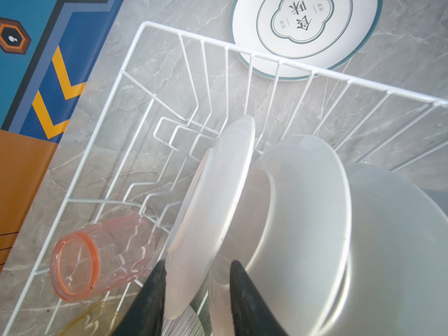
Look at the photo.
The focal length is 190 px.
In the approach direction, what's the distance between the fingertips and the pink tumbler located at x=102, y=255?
7.6 centimeters
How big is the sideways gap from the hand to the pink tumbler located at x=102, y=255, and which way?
left: 9.8 centimeters
